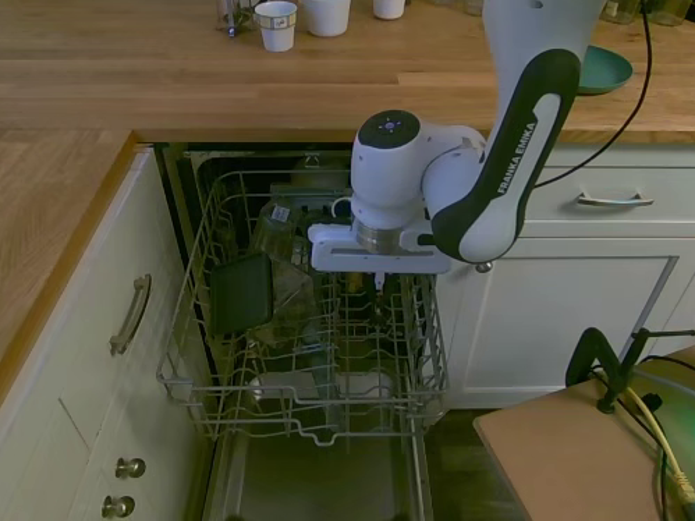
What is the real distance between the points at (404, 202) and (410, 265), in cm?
14.6
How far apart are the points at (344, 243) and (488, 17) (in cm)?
34.7
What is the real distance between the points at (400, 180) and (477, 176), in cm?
9.6
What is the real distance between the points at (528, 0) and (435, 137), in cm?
18.9
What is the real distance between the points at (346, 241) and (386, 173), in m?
0.156
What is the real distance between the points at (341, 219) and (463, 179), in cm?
19.1
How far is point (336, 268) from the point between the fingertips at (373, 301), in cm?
12.0
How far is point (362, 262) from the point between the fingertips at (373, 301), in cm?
12.1
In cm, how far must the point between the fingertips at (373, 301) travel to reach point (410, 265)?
12.6
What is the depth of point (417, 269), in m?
0.778
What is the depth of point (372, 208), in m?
0.668
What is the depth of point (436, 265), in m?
0.769
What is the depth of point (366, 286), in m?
0.822
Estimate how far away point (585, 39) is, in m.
0.509
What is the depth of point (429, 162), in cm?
65.3
